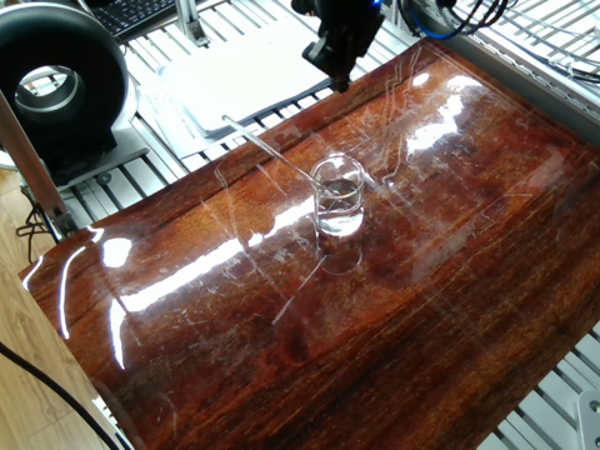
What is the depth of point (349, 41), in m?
0.680
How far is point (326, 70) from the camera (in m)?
0.697
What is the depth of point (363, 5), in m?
0.624
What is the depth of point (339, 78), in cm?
74.1
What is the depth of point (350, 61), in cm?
73.0
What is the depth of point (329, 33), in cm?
65.5
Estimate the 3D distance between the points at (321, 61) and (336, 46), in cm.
2.7
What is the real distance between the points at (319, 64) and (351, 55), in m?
0.061
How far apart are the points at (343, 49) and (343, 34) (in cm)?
1.9
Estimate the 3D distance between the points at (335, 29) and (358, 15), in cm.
3.5
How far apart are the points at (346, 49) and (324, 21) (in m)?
0.053
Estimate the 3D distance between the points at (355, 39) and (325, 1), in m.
0.077
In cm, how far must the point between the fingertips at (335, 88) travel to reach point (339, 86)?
1.9
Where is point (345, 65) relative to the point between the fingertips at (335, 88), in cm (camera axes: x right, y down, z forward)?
1.4, -2.0, -3.8
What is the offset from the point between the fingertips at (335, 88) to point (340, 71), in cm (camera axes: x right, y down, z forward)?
0.8, -1.0, -4.5
